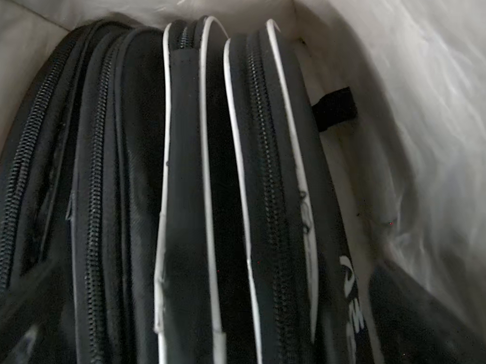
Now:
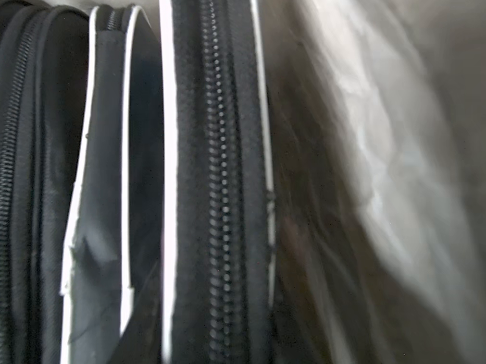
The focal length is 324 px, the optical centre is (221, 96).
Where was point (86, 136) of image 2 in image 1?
[167, 164]
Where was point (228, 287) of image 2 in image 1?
moved
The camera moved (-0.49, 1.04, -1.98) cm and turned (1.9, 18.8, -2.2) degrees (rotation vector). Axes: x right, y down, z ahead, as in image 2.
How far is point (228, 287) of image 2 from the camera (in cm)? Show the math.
Match in image 1: it moved, so can't triangulate
Depth ≈ 5.7 cm
